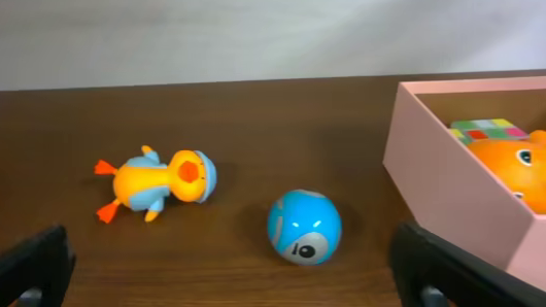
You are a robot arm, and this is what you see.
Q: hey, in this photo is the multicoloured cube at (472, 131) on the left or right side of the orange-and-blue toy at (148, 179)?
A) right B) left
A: A
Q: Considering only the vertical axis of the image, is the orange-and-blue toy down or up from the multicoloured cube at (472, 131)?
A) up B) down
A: B
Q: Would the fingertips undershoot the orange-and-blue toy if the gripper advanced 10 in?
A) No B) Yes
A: A
